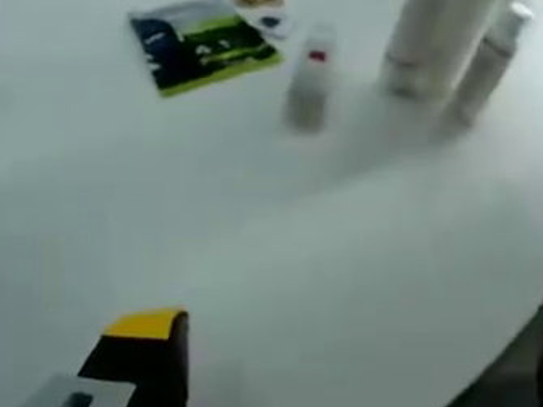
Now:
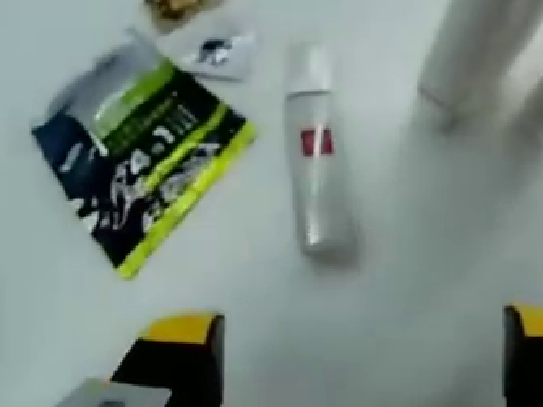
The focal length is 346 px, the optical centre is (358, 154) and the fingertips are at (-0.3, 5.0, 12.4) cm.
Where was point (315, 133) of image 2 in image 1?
[317, 54]
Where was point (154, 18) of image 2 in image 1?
out of view
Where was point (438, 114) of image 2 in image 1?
[394, 70]
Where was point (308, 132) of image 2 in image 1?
[312, 55]
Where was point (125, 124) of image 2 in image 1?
[200, 33]
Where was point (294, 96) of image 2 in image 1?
[311, 40]
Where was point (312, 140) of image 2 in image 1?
[314, 56]
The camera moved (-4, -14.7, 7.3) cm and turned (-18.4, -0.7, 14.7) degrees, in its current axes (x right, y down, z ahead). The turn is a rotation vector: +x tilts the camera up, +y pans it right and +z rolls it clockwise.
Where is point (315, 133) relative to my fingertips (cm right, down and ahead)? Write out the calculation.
Same point in image 1: (317, 54)
Lens distortion: small
Without the rotation = (317, 54) rotated by (18.4, 0.7, -14.7) degrees = (272, -66)
Parallax in y = -66 - 133 = -199 px
Pixels from centre = -66 - 154 = -220 px
Depth = (focal length · move down - pixels from centre · move ahead) / parallax = (346 · (-14.7) - (-220) · 7.3) / (-199) = (-5086.2 - (-1606)) / (-199) = -3480.2 / (-199) = 17.5 cm
Right of the camera = (x - centre x) · depth / focal length = (315 - 358) · 17.5 / 346 = -2.2 cm
Down from the camera = (y - centre y) · depth / focal length = (133 - 154) · 17.5 / 346 = -1.1 cm
Offset = (right, down, depth) - fingertips = (-2.2, -1.1, 17.5) - (-0.3, 5.0, 12.4) = (-1.9, -6.1, 5.1) cm
Between the fingers? no
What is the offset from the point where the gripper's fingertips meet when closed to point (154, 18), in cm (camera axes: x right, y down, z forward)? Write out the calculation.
Same point in image 1: out of view, so can't triangulate
Depth ≈ 23.2 cm
Right of the camera ≈ -16.7 cm
Down from the camera ≈ -11.1 cm
Offset = (right, down, depth) - fingertips = (-16.7, -11.1, 23.2) - (-0.3, 5.0, 12.4) = (-16.4, -16.1, 10.8) cm
Between the fingers? no
